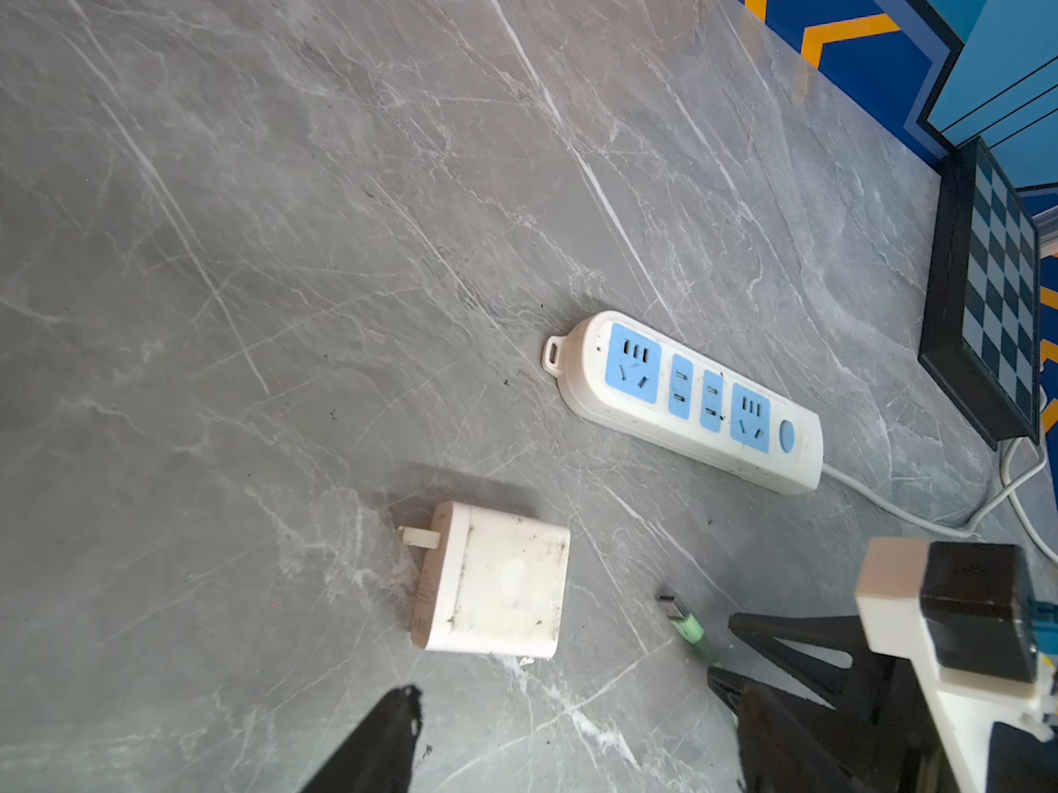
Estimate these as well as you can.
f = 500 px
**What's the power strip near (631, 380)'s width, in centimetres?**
5.5 centimetres.

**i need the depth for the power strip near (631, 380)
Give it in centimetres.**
26.0 centimetres.

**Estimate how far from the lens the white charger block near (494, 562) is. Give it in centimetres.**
20.3 centimetres.

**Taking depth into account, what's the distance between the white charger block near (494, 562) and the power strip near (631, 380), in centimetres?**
11.3 centimetres.

